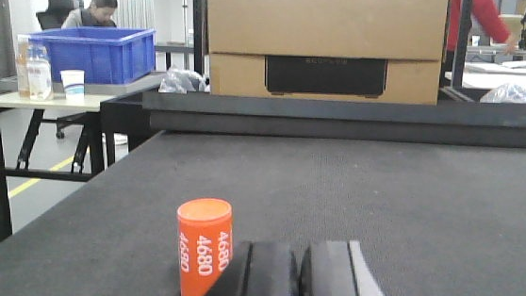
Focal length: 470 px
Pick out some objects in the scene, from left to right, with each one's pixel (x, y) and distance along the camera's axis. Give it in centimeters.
- plastic bottle: [39, 67]; 140.7 cm
- paper cup: [73, 80]; 145.1 cm
- blue plastic crate: [106, 55]; 152.7 cm
- glossy black object: [283, 74]; 93.7 cm

